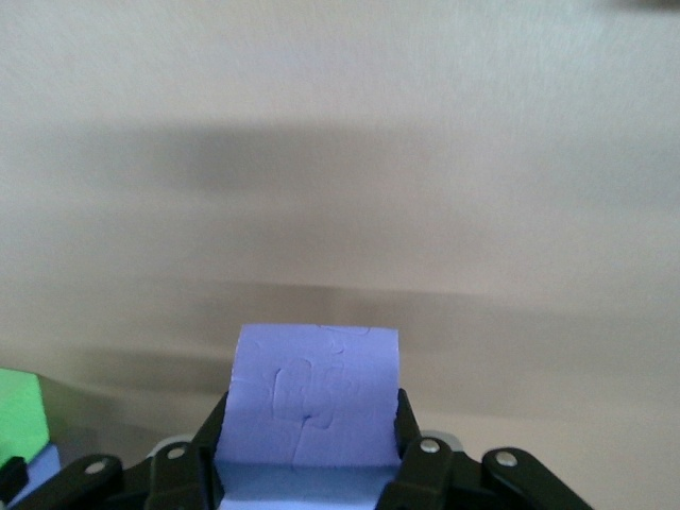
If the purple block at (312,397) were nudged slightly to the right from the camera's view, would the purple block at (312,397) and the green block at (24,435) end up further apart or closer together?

further apart

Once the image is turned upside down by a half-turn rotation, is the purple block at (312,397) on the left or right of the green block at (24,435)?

left

